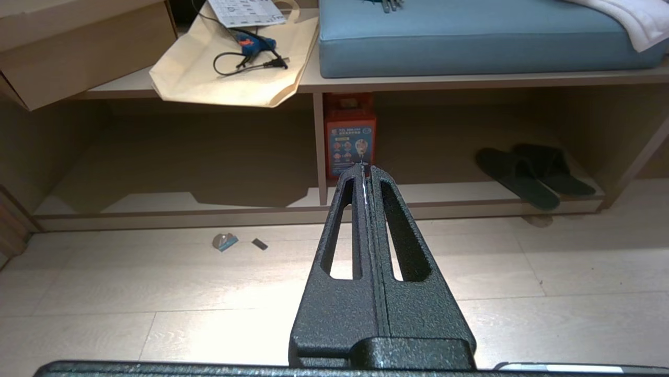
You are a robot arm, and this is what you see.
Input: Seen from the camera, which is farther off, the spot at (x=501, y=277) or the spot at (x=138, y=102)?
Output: The spot at (x=138, y=102)
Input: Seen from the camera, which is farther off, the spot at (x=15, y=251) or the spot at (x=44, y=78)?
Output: The spot at (x=15, y=251)
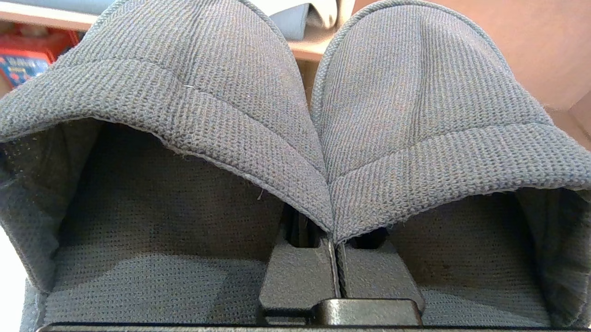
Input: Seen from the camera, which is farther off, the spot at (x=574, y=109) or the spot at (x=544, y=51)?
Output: The spot at (x=574, y=109)
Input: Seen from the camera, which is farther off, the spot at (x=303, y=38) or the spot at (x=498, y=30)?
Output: The spot at (x=498, y=30)
